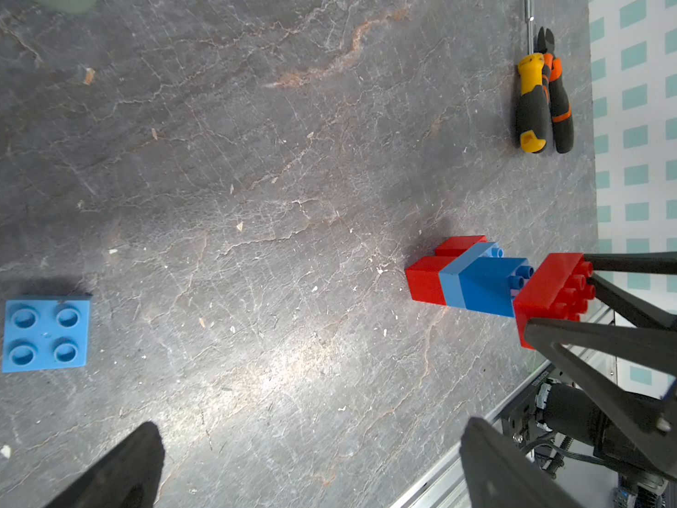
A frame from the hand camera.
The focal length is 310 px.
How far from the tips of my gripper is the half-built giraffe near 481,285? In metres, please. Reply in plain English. approx 0.208 m
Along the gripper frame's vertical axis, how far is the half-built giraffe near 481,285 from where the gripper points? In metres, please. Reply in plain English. It's 0.035 m down.
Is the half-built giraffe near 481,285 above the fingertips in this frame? Yes.
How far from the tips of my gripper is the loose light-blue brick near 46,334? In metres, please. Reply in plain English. approx 0.140 m
